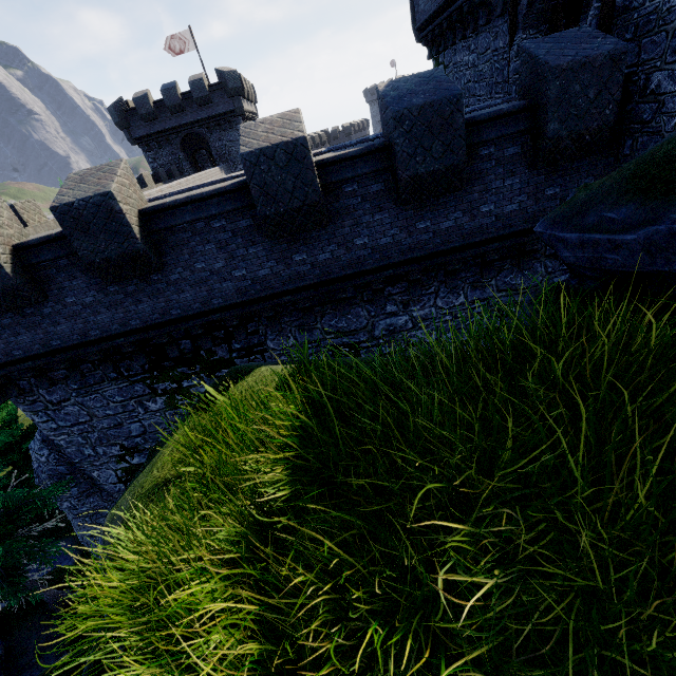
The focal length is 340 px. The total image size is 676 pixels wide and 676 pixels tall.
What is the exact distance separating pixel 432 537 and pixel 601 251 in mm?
4294

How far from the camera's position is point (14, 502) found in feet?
26.2

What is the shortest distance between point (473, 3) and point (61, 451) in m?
20.9

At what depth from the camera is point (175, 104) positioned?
29312mm

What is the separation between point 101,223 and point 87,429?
296 inches

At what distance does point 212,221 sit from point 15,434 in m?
21.1

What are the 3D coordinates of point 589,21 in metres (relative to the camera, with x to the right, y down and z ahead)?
(5.32, -6.68, 7.14)

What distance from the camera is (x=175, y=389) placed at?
10469 mm

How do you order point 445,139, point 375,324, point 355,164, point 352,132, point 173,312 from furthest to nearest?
point 352,132, point 375,324, point 173,312, point 355,164, point 445,139

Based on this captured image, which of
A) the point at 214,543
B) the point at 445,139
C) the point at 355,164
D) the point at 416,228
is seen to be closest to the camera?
the point at 214,543

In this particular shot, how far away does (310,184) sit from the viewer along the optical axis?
6.83 m

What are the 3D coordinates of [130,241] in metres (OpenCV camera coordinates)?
(-4.38, -2.04, 7.14)

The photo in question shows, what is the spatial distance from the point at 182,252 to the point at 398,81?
5941 millimetres

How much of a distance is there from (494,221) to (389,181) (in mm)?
2753

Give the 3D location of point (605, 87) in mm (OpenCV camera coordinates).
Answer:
(5032, -4714, 6352)

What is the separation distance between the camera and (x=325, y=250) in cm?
808

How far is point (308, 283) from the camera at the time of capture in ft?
27.6

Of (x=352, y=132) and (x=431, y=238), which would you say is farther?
(x=352, y=132)

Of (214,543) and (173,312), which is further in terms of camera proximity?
(173,312)

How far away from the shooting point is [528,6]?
9.06 meters

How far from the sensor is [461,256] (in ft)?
27.8

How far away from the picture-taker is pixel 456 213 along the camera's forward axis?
786cm

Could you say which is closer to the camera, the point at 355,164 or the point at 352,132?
the point at 355,164
